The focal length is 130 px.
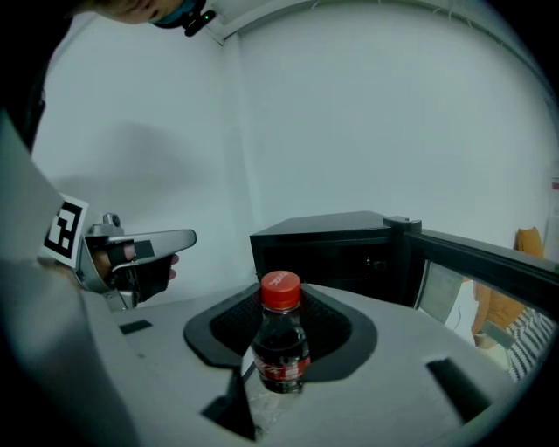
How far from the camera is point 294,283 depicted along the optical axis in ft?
0.303

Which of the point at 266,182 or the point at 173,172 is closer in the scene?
the point at 173,172

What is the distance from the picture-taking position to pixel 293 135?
57.7cm

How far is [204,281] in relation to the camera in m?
0.513

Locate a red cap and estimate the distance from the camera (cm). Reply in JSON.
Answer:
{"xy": [281, 290], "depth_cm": 8.7}

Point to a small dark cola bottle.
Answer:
(281, 346)

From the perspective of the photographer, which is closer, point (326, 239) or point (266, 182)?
point (326, 239)

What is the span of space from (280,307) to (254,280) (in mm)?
679

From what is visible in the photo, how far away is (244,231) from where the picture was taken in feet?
2.281

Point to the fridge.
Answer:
(336, 253)

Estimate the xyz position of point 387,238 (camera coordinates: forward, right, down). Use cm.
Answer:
(22.3, 21.7, 3.6)

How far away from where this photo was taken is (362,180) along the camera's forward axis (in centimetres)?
48.3

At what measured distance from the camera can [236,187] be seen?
0.693 m

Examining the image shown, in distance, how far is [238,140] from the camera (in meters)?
0.677

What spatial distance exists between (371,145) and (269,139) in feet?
1.604

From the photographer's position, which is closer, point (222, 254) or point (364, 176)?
point (364, 176)

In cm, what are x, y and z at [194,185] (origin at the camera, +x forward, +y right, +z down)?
(52.3, -38.6, -15.9)

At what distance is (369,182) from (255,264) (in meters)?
0.532

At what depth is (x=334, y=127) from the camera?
498 mm

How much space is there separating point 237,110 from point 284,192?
0.630 m
